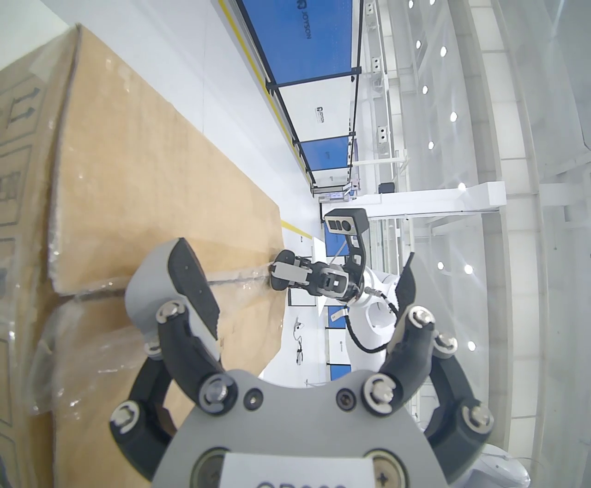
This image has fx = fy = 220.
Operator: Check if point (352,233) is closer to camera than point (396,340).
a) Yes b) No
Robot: b
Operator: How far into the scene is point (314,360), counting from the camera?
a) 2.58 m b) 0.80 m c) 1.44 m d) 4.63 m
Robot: d
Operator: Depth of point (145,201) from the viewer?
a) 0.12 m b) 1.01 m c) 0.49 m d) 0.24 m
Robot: a
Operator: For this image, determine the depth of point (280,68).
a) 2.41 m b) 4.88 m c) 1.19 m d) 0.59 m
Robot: a
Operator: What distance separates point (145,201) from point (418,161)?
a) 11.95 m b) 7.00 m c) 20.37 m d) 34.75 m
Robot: b
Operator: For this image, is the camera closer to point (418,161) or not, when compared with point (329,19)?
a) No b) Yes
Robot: a
